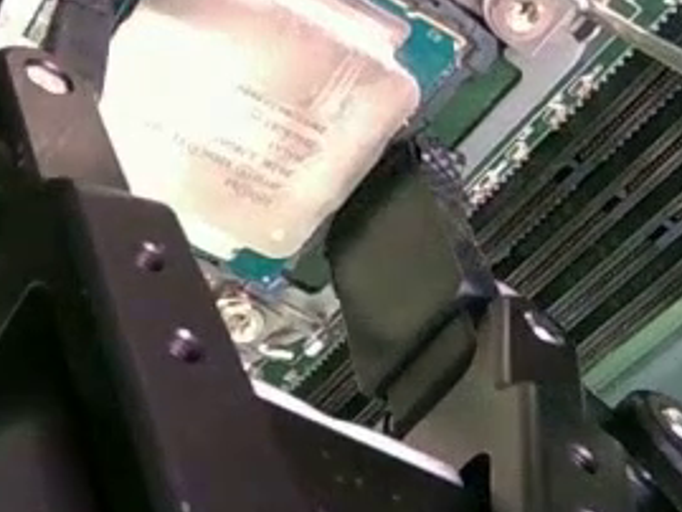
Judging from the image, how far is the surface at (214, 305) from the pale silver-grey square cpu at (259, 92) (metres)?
About 0.065 metres, straight-line.
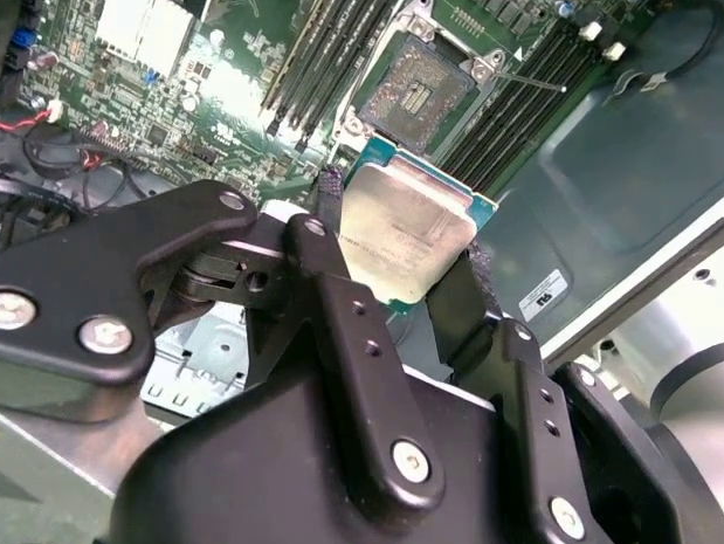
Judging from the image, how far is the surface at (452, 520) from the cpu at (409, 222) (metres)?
About 0.091 metres, straight-line.
